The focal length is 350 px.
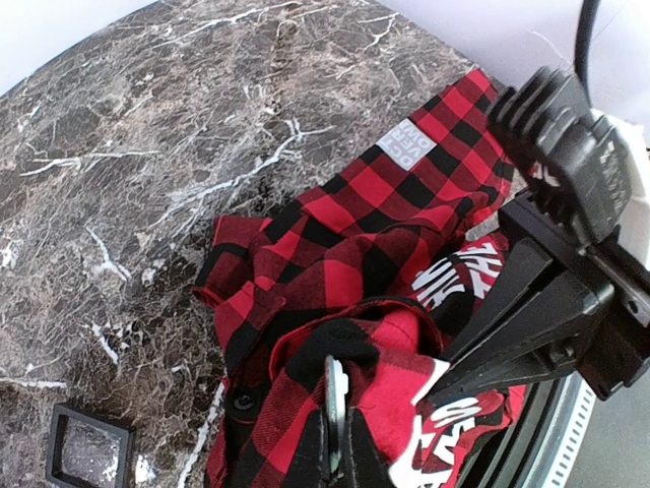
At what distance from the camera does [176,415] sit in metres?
0.236

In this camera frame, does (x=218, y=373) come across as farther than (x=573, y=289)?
Yes

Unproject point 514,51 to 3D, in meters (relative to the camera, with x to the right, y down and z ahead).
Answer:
(0.363, -0.355, 0.510)

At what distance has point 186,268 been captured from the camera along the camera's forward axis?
28.6cm

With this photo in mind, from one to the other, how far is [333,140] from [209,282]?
0.211 meters

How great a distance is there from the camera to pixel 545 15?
42.6 centimetres

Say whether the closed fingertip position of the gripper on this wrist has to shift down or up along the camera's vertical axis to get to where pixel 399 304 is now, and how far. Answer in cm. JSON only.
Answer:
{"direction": "up", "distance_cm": 2.5}

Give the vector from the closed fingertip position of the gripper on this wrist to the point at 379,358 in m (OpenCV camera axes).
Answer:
(0.020, -0.011, 0.031)

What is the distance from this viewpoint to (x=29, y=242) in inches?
10.09

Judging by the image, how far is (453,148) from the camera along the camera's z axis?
0.408 metres

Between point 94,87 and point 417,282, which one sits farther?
point 94,87

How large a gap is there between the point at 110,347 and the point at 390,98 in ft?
1.403

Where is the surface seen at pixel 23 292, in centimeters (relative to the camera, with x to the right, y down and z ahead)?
(-27.2, 4.6, 23.8)

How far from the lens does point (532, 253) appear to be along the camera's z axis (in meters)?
0.128

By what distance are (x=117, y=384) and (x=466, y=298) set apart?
0.276 meters

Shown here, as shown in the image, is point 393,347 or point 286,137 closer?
point 393,347

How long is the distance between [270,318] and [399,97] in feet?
1.202

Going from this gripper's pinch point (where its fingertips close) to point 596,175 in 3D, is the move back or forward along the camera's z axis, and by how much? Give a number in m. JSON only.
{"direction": "back", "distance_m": 0.026}

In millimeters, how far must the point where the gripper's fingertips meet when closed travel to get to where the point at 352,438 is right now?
20

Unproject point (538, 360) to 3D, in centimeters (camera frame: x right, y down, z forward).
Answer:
(10.7, 5.7, 14.1)

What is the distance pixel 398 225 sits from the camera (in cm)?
29.6

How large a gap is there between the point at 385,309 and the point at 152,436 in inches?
8.39

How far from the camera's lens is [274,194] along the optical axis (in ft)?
1.092

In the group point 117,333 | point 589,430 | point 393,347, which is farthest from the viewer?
point 589,430

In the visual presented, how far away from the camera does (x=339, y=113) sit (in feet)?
1.302

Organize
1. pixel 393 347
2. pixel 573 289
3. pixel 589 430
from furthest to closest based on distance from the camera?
pixel 589 430
pixel 393 347
pixel 573 289

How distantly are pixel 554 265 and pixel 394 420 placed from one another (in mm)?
90
